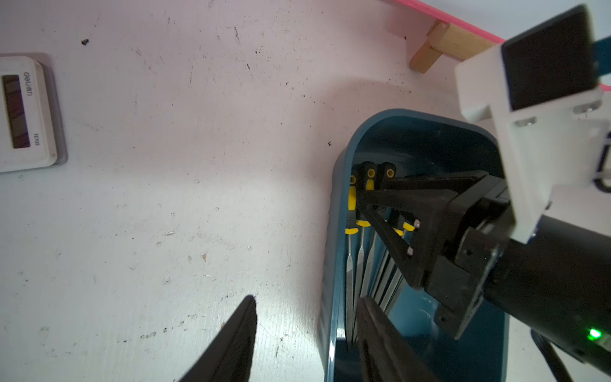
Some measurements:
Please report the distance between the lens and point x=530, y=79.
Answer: Around 9.9cm.
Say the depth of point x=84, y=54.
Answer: Around 17.9cm.
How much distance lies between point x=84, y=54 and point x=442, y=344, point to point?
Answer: Around 42.7cm.
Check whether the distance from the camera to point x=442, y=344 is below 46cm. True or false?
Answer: True.
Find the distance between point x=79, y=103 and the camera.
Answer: Around 17.7cm.
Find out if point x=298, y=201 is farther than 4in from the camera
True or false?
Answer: True.
